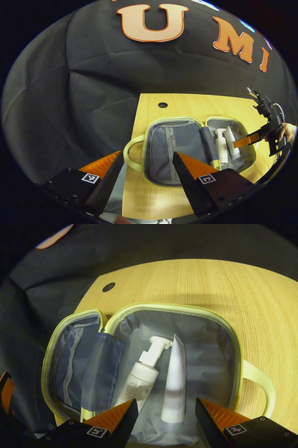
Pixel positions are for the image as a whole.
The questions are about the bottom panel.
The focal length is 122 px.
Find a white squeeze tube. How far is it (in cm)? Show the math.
Location: (174, 380)
Opposite edges: (166, 378), (186, 380)
Apparent span = √((186 − 166)² + (380 − 378)²) = 20 px
True span ≈ 2.8 cm
Depth = focal length × true span ÷ apparent span = 122 × 2.8 ÷ 20 = 17.1 cm
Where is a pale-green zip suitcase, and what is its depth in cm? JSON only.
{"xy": [213, 346], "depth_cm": 19.3}
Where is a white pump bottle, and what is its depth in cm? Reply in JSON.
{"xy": [141, 382], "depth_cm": 17.2}
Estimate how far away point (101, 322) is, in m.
0.198
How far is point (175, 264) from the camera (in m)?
0.324
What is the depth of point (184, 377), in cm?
17.3
